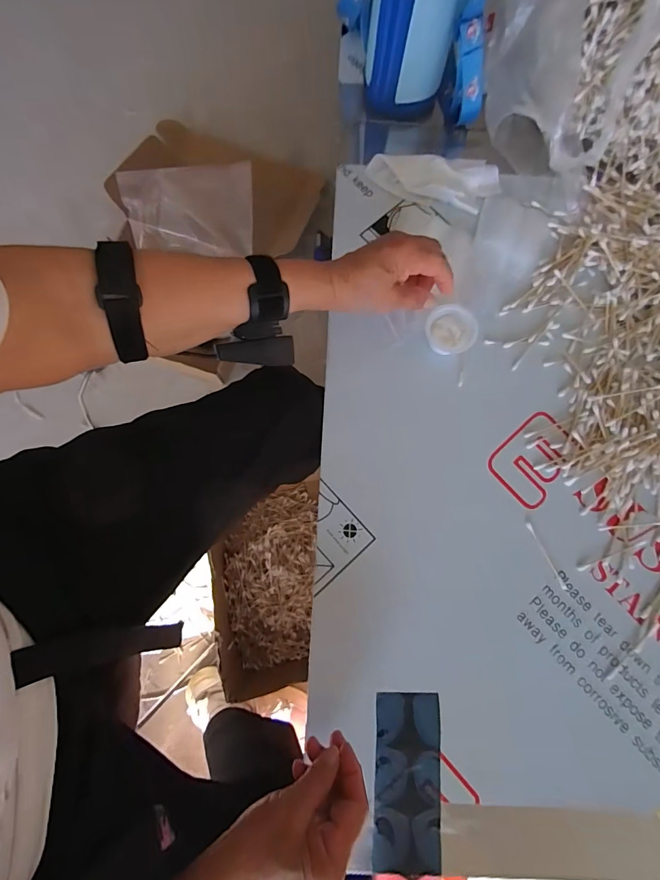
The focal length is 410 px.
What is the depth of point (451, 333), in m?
0.435
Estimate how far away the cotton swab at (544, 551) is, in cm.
41.8
